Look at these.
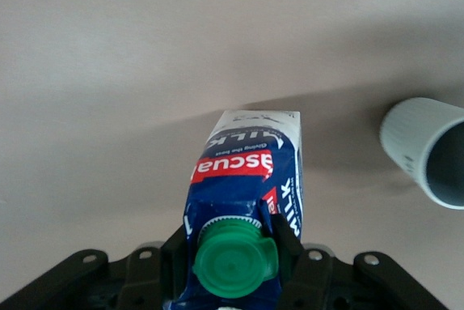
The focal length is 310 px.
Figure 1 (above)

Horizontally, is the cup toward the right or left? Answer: Right
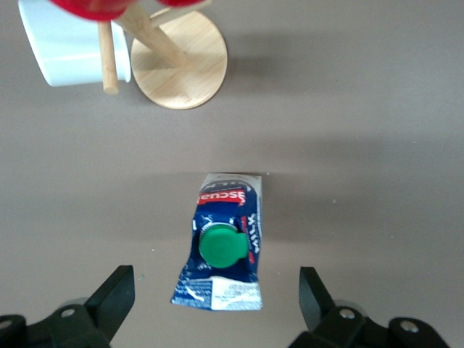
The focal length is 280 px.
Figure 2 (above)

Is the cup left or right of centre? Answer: Left
